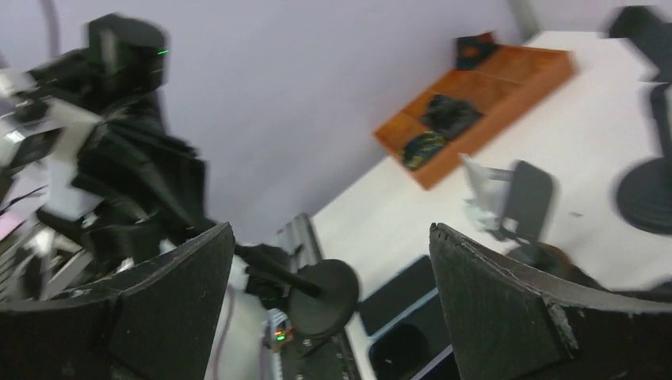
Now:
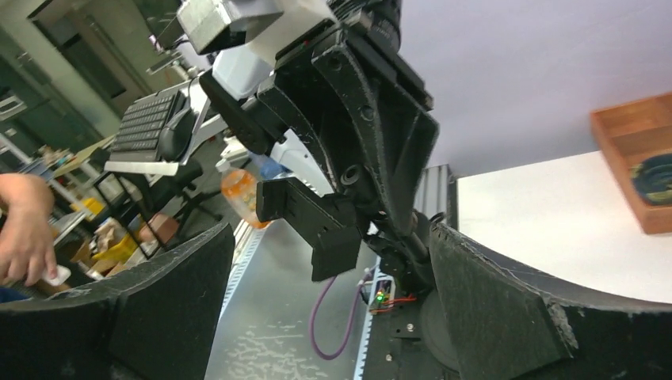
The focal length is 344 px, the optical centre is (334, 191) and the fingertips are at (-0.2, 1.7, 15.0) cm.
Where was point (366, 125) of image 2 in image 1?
[146, 173]
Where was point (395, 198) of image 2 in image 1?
[187, 209]
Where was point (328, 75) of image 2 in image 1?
[107, 152]
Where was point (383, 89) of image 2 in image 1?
[154, 151]
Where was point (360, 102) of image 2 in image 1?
[135, 161]
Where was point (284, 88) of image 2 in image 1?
[87, 172]
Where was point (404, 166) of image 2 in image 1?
[190, 190]
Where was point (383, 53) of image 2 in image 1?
[144, 131]
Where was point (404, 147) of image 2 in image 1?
[184, 180]
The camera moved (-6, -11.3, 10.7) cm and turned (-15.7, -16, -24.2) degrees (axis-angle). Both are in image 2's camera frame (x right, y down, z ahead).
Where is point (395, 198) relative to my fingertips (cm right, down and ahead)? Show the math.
Match in image 1: (187, 209)
Lens distortion: small
Corrected for the turn = (187, 209) rotated by (15.7, 16, 24.2) degrees = (310, 77)
Parallax in y = 77 - 198 = -121 px
Pixels from centre = 77 - 191 = -114 px
Depth = (focal length * move down - pixels from centre * move ahead) / parallax = (344 * (-11.3) - (-114) * 10.7) / (-121) = (-3887.2 - (-1219.8)) / (-121) = -2667.4 / (-121) = 22.0 cm
Right of the camera = (x - centre x) * depth / focal length = (395 - 334) * 22.0 / 344 = 3.9 cm
Down from the camera = (y - centre y) * depth / focal length = (198 - 191) * 22.0 / 344 = 0.4 cm
Offset = (right, down, depth) - fingertips = (3.9, 0.4, 22.0) - (-0.2, 1.7, 15.0) = (4.1, -1.3, 7.0) cm
Between the fingers? no
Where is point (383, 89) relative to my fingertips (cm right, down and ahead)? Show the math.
Match in image 1: (154, 151)
Lens distortion: small
Corrected for the turn = (154, 151) rotated by (15.7, 16, 24.2) degrees = (301, 7)
Parallax in x = 301 - 383 = -82 px
Pixels from centre = 301 - 334 = -33 px
Depth = (focal length * move right - pixels from centre * move ahead) / parallax = (344 * (-6) - (-33) * 10.7) / (-82) = (-2064 - (-353.1)) / (-82) = -1710.9 / (-82) = 20.9 cm
Right of the camera = (x - centre x) * depth / focal length = (383 - 334) * 20.9 / 344 = 3.0 cm
Down from the camera = (y - centre y) * depth / focal length = (89 - 191) * 20.9 / 344 = -6.2 cm
Offset = (right, down, depth) - fingertips = (3.0, -6.2, 20.9) - (-0.2, 1.7, 15.0) = (3.2, -7.9, 5.9) cm
Between the fingers? no
